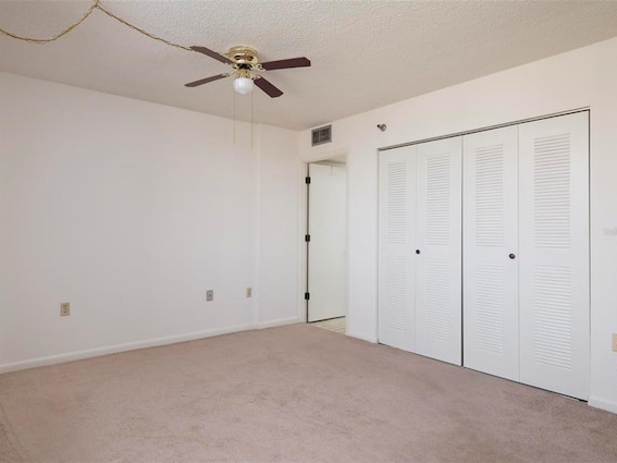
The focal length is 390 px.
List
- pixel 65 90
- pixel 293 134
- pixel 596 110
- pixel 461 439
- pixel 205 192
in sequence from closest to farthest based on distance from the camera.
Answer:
pixel 461 439, pixel 596 110, pixel 65 90, pixel 205 192, pixel 293 134

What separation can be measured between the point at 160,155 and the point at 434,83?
2709mm

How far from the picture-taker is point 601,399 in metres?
2.68

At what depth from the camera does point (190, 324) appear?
13.8ft

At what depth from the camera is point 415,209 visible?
3848 mm

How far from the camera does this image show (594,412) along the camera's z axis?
2625 mm

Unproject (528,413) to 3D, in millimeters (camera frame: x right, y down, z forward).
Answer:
(1411, 1169, 2593)

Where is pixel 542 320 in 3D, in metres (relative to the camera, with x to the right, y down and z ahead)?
(1.73, 0.66, 3.00)

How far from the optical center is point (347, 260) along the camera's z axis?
4.47m

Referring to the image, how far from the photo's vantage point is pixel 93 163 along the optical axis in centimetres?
359

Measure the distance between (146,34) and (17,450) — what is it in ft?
8.30

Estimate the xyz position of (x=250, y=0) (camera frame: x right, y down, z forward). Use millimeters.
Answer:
(-320, -1275, 2169)

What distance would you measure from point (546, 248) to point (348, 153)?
2.23 metres

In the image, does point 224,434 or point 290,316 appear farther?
point 290,316

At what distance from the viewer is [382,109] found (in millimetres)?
4126

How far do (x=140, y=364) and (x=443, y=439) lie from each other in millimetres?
2488

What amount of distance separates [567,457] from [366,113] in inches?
132

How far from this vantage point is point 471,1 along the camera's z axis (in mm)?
2231

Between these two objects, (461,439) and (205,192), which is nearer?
(461,439)

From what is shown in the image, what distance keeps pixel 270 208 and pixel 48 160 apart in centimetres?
237

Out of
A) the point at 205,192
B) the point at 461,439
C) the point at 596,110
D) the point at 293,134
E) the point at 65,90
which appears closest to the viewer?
the point at 461,439

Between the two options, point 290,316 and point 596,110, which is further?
point 290,316

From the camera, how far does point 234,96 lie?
12.2ft
